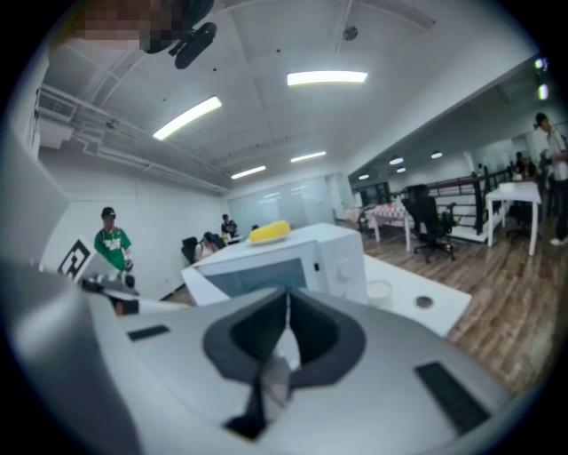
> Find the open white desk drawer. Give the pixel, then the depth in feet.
Open white desk drawer not visible.
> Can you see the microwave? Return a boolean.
True
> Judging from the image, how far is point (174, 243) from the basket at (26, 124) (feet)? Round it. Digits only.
No basket visible.
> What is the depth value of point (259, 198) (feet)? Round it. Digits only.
18
